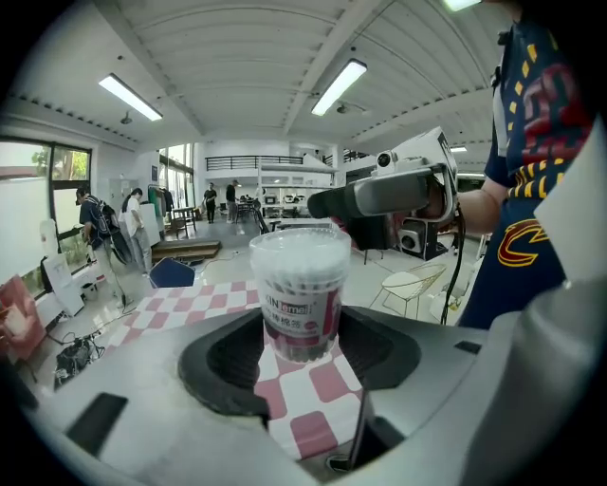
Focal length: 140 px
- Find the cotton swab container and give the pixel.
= <300, 285>
